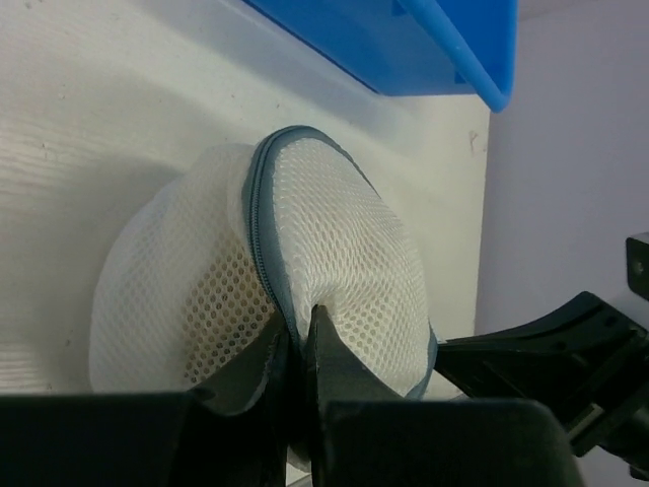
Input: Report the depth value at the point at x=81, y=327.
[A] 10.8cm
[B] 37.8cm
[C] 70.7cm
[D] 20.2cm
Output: D
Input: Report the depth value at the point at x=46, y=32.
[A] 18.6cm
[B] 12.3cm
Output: A
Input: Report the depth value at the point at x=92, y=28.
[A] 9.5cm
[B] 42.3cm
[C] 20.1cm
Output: C
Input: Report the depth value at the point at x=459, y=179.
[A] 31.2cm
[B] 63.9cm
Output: B
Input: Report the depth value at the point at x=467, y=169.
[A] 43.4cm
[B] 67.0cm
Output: B
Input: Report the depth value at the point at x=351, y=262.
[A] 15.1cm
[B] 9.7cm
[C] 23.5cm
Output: A
